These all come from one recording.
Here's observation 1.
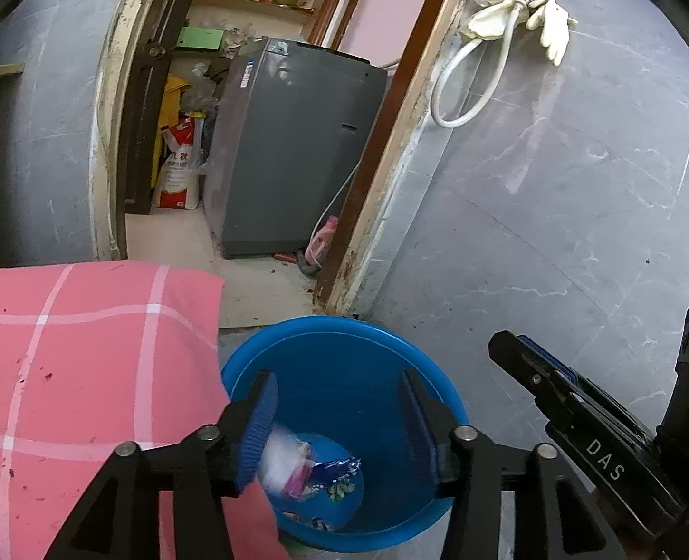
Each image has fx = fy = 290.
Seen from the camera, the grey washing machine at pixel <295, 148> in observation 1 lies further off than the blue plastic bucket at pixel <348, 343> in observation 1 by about 575 mm.
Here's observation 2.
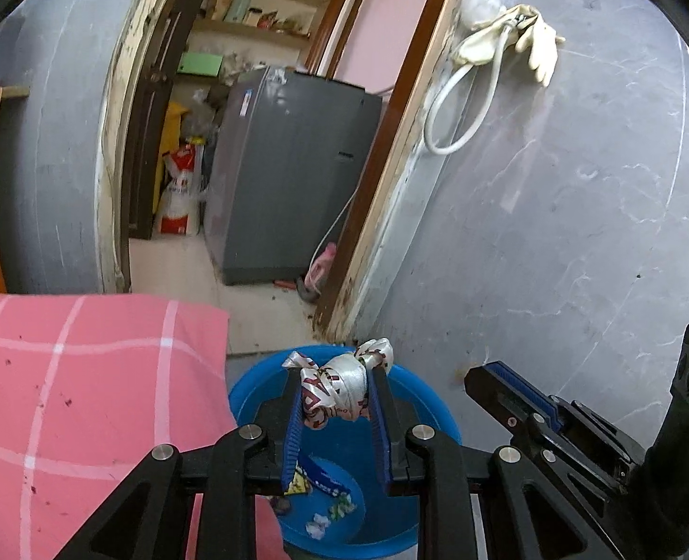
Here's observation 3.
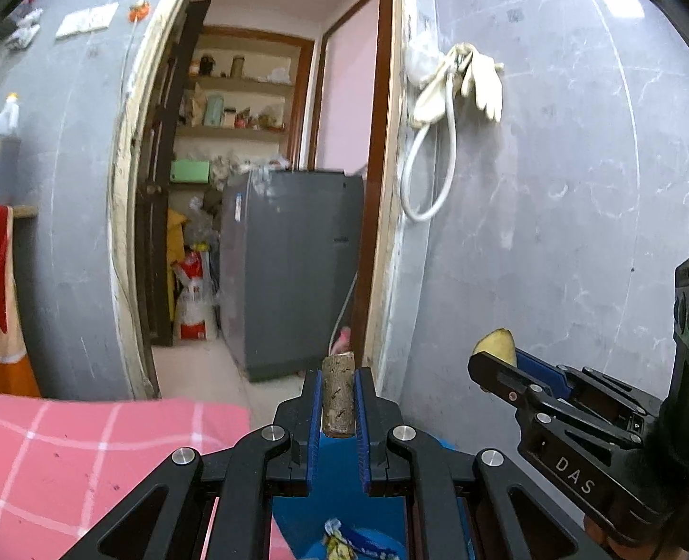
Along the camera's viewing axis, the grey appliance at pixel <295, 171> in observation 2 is 974 mm out.
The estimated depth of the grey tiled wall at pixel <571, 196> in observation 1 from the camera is 442 mm.
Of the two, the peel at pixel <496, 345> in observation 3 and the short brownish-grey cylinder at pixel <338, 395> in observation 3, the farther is the peel.
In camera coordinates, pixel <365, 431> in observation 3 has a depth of 77 mm.
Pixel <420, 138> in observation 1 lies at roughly 684 mm from the camera.
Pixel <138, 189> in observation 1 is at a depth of 1081 mm.
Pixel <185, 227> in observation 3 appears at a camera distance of 1380 mm.
